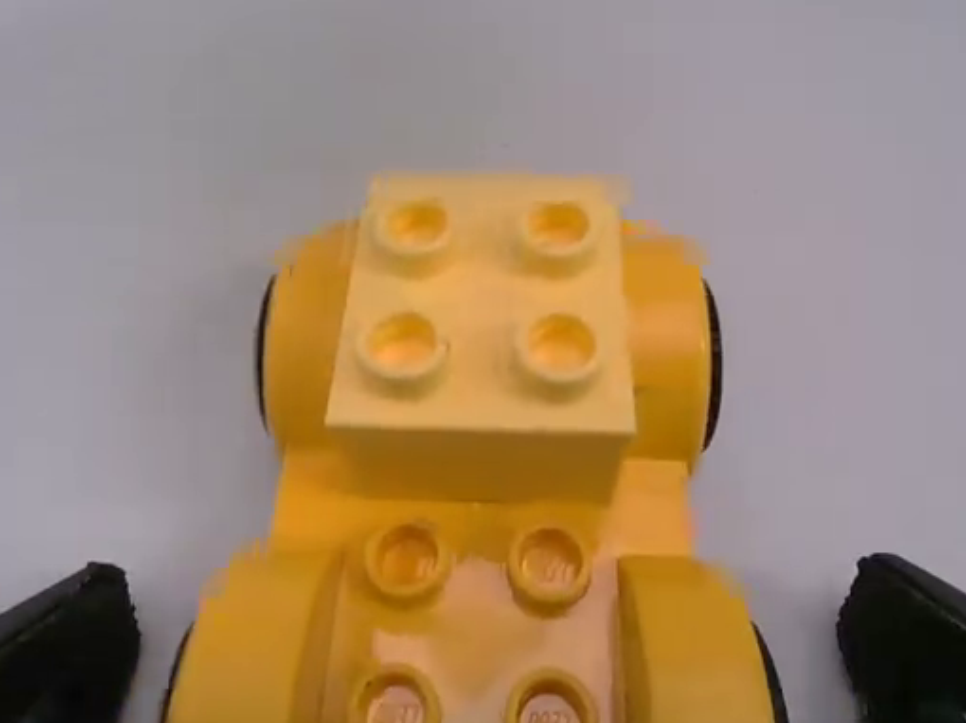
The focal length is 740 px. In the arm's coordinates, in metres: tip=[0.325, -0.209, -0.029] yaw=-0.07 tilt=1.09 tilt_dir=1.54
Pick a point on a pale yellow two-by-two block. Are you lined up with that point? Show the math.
Pale yellow two-by-two block: at (483, 328)
Going straight down, the gripper lands at: (491, 600)
Gap right in the picture: about 0.001 m
Gap up in the picture: about 0.021 m
Picture right, in the arm's axes = (cos(yaw), sin(yaw)) = (cos(-0.07), sin(-0.07)) = (0.998, -0.070)
Picture up, in the arm's axes = (-sin(yaw), cos(yaw)) = (0.070, 0.998)
Move = gap right * picture right + gap up * picture up = 0.001 * (0.998, -0.070) + 0.021 * (0.070, 0.998) = (0.002, 0.021) m
New position = tip + move = (0.325, -0.209) + (0.002, 0.021) = (0.327, -0.188) m
Length of the move = sqrt(0.002^2 + 0.021^2) = 0.021 m
Lined up (within 0.02 m)? 0.021 >= 0.02, so no
